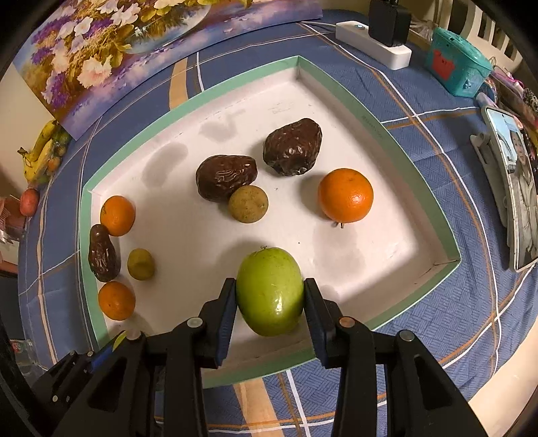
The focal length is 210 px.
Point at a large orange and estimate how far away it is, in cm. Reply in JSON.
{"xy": [345, 196], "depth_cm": 11.0}
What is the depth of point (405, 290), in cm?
11.3
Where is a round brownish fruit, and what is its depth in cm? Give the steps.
Location: (248, 204)
Edges: (236, 220), (260, 188)
Size in the image = sqrt((260 - 236)^2 + (220 - 188)^2) = 40 px
Actual size ≈ 2.6 cm
Distance = focal length * actual size / size in the image = 210 * 2.6 / 40 = 13.7 cm
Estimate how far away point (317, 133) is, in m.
0.133
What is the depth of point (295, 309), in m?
0.098
